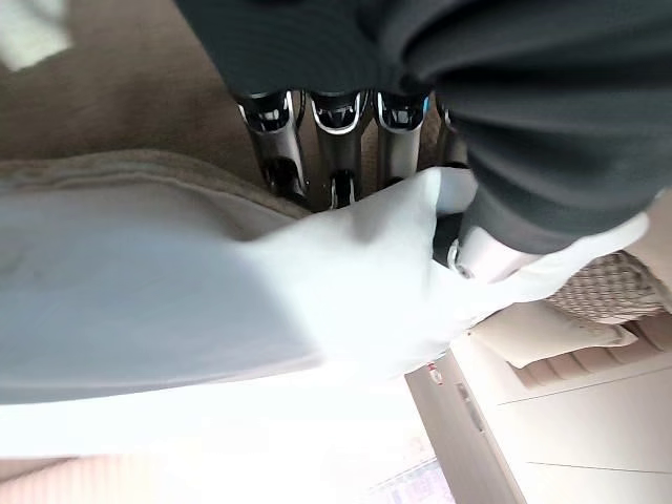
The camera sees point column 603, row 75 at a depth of 6.1 cm.
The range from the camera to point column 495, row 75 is 7.1 cm.
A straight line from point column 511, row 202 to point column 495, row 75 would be 4.3 cm long.
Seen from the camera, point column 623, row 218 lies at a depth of 9.7 cm.
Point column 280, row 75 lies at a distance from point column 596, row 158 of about 8.7 cm.
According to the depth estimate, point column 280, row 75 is 9.7 cm from the camera.
